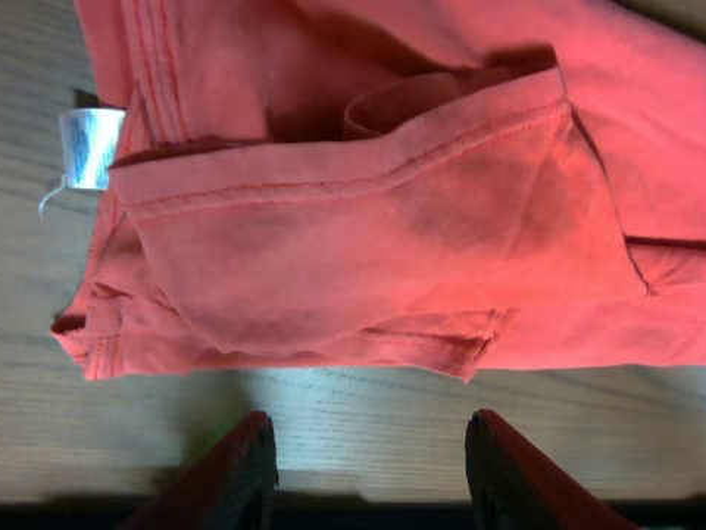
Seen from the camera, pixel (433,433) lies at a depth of three hundred ten millimetres.
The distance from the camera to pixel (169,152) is one hundred seventy-seven millimetres.
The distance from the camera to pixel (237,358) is two hundred thirty-eight millimetres.
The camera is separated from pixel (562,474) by sixty-five millimetres.
